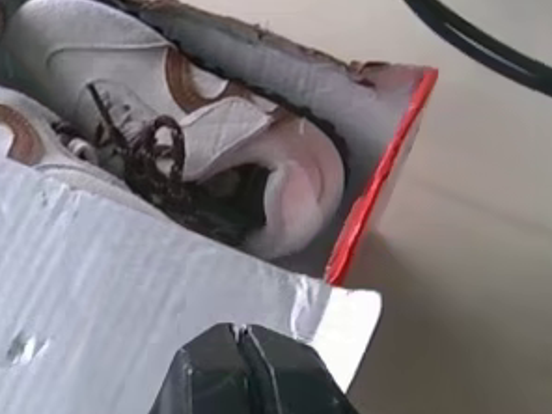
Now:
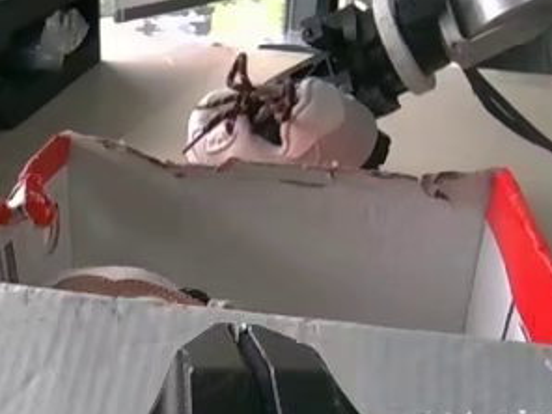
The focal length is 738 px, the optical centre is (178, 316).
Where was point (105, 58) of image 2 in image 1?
out of view
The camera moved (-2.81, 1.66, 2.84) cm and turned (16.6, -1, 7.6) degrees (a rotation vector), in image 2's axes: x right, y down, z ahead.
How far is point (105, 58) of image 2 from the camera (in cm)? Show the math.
Match in image 1: out of view, so can't triangulate
Estimated depth ≈ 78.1 cm
